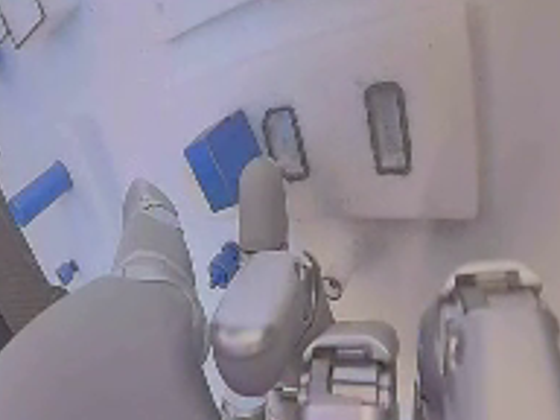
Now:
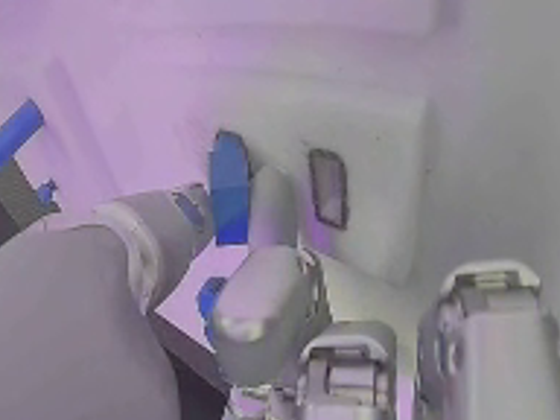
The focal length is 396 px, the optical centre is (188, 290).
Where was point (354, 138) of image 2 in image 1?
[408, 56]
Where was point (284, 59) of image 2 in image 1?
[329, 17]
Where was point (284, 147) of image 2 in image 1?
[338, 101]
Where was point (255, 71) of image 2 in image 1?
[302, 38]
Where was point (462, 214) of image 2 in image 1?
[516, 113]
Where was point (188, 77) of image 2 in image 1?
[233, 71]
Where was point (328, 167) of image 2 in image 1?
[385, 102]
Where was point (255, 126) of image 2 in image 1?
[307, 92]
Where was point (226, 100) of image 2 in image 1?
[275, 75]
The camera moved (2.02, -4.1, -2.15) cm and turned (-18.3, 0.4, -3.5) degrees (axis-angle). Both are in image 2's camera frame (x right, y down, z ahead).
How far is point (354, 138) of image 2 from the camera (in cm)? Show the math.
Match in image 1: (408, 56)
Lens distortion: too large to triangulate
Depth by eye ~ 9.2 cm
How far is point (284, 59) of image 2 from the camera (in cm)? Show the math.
Match in image 1: (329, 17)
Lens distortion: too large to triangulate
Depth by eye ~ 10.0 cm
